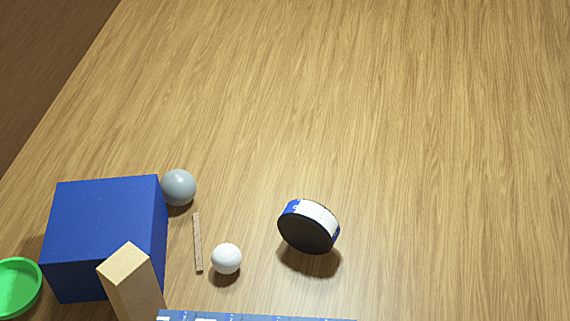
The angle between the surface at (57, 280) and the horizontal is 90 deg.
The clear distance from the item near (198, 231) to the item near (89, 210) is 0.038 meters.
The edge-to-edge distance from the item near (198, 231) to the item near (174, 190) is 0.018 meters.
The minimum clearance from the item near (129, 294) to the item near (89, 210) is 0.005 meters.
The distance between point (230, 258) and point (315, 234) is 0.121 meters.
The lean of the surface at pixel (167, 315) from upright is 90 deg.
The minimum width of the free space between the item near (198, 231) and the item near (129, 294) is 0.070 meters.
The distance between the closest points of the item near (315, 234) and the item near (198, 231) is 0.115 meters.
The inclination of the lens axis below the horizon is 46 deg.
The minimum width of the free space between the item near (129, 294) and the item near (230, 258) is 0.084 meters.
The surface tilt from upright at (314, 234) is 0 deg.
